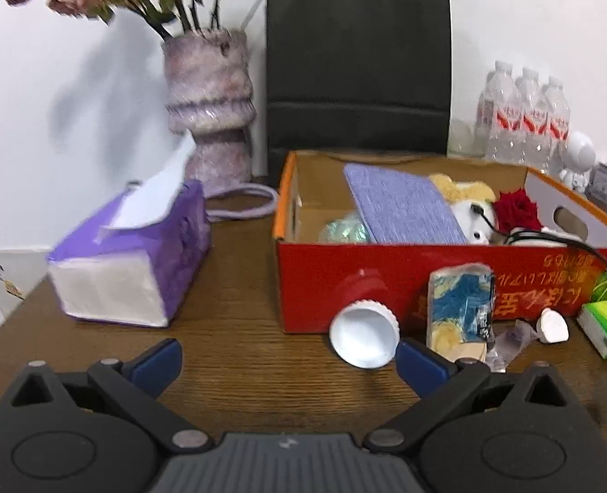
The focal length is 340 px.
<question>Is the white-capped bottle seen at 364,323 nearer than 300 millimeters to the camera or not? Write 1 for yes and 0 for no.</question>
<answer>1</answer>
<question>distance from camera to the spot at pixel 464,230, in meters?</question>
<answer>roughly 0.276 meters</answer>
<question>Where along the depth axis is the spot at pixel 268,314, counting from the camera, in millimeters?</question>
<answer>roughly 245 millimeters</answer>
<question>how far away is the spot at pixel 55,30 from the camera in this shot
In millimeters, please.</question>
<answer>roughly 436 millimeters</answer>
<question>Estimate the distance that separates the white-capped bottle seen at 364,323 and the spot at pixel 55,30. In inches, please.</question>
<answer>roughly 30.5 inches</answer>
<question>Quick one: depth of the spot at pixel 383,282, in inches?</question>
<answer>roughly 7.8 inches</answer>
